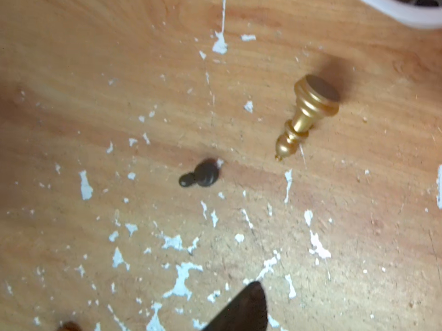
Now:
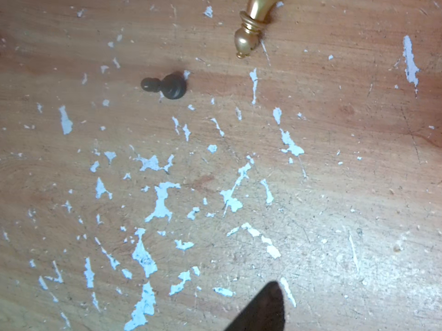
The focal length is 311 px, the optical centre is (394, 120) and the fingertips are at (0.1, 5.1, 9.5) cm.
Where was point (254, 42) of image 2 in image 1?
[294, 149]
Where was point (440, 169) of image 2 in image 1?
out of view
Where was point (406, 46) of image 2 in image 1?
[440, 174]
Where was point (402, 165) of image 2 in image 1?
[423, 282]
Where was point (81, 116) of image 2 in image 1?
[103, 184]
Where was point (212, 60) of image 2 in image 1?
[247, 154]
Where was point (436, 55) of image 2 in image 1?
out of view
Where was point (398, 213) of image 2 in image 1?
[415, 325]
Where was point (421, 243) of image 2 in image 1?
out of view
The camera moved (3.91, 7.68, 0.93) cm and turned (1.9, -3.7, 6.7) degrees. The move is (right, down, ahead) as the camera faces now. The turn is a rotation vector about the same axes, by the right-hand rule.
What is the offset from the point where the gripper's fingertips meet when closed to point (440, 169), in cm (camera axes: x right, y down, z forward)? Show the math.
Same point in image 1: out of view, so can't triangulate
Depth by eye ≈ 18.6 cm
Right of the camera ≈ 2.7 cm
Down from the camera ≈ 2.7 cm
Offset = (right, down, depth) - fingertips = (2.7, 2.7, 18.6) - (0.1, 5.1, 9.5) = (2.6, -2.4, 9.1) cm
Between the fingers? no
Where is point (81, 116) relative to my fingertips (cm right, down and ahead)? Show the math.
Same point in image 1: (103, 184)
Lens distortion: small
Without the rotation = (103, 184) rotated by (-1.9, 3.7, -6.7) degrees = (146, 222)
Shift in y = 222 - 116 = 106 px
Pixels from centre = 222 - 120 = 102 px
Depth = (focal length · move down - pixels from centre · move ahead) / shift = (311 · 7.68 - 102 · 0.93) / 106 = (2388.48 - 94.86) / 106 = 2293.62 / 106 = 21.6 cm
Right of the camera ≈ -21.9 cm
Down from the camera ≈ -0.2 cm
Offset = (right, down, depth) - fingertips = (-21.9, -0.2, 21.6) - (0.1, 5.1, 9.5) = (-22.0, -5.3, 12.1) cm
Between the fingers? no
